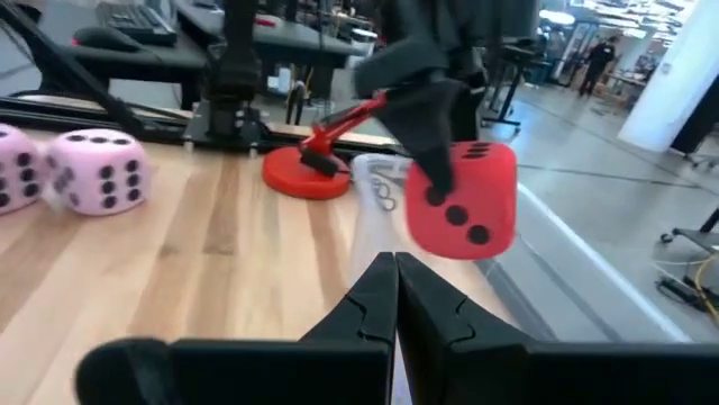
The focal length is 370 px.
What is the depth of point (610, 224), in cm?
284.0
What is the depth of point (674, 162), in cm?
484.5
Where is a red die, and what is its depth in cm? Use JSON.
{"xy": [461, 224], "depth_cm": 27.3}
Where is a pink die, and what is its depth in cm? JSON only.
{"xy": [98, 164], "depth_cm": 40.0}
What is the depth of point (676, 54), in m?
4.36
